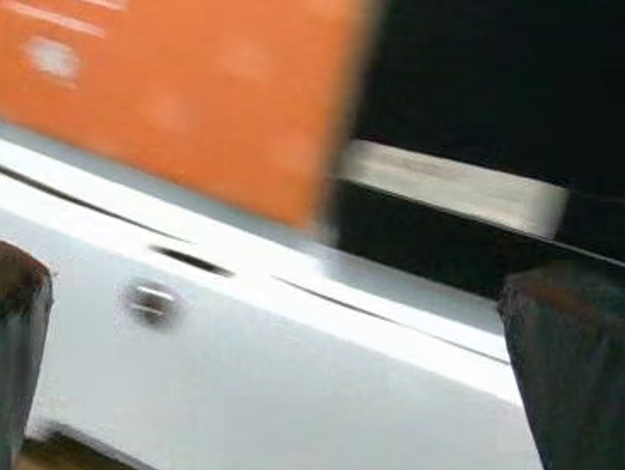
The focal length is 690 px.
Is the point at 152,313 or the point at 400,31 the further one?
the point at 152,313

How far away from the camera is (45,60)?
332 millimetres

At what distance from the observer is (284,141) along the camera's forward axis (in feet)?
1.00

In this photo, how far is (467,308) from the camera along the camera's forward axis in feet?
1.02

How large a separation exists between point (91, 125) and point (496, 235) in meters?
0.20

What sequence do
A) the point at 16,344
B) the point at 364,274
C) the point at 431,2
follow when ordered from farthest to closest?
the point at 364,274 > the point at 431,2 > the point at 16,344

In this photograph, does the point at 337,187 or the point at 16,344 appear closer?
the point at 16,344

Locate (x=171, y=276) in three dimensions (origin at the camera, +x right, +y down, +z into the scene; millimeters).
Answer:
(-70, 21, 335)

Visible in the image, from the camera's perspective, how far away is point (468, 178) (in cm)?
28.1

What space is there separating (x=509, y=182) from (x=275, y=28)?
0.370 feet

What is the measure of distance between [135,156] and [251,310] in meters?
0.09

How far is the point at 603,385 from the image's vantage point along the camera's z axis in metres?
0.08

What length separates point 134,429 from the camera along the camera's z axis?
368 mm

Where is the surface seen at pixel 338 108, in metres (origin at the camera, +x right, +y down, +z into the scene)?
(0.010, -0.051, 0.292)

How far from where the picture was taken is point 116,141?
1.098ft

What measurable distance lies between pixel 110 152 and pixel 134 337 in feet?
0.31

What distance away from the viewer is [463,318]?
311 millimetres
